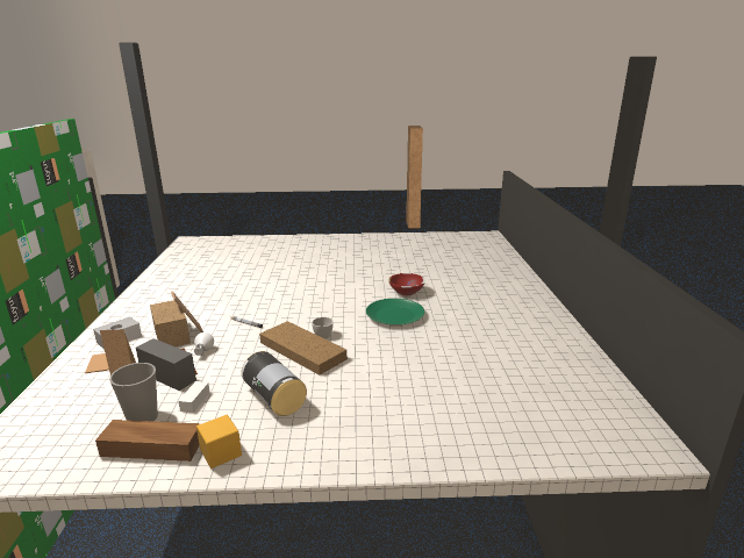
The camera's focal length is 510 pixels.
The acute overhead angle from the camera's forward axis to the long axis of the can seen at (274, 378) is 37 degrees.
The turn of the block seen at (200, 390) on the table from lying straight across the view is 79 degrees.
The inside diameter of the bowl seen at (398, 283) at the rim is 83 millimetres.
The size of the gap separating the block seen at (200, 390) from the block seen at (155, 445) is 63 millimetres.
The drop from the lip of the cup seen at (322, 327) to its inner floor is 32 millimetres.
